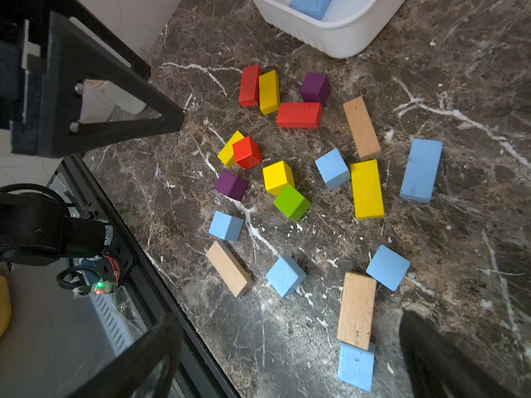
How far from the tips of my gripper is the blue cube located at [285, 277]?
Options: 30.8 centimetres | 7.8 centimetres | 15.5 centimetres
15.5 centimetres
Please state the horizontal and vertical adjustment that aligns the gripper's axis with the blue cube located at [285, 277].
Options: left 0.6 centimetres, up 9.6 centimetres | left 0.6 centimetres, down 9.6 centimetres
left 0.6 centimetres, down 9.6 centimetres
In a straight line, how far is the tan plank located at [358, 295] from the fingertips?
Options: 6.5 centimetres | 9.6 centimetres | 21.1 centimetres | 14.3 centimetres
14.3 centimetres
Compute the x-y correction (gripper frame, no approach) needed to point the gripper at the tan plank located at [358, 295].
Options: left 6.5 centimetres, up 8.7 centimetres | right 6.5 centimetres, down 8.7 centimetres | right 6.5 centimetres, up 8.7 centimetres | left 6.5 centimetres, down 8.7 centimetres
right 6.5 centimetres, down 8.7 centimetres
